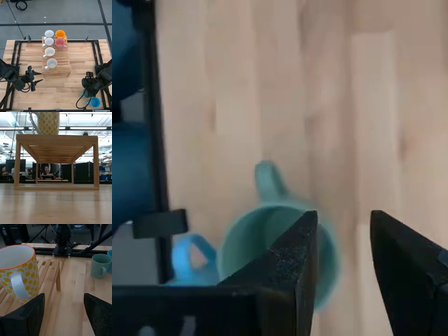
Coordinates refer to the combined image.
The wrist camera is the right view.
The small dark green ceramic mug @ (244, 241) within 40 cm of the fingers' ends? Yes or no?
yes
